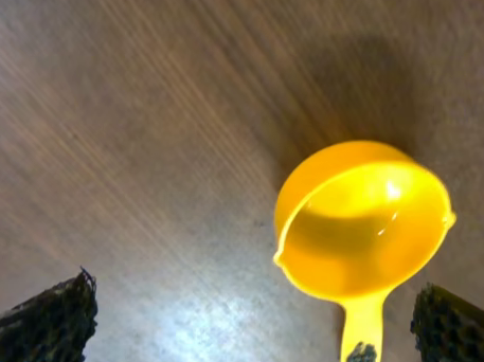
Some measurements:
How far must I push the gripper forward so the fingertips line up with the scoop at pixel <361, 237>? ~5.7 centimeters.
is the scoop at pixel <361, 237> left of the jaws No.
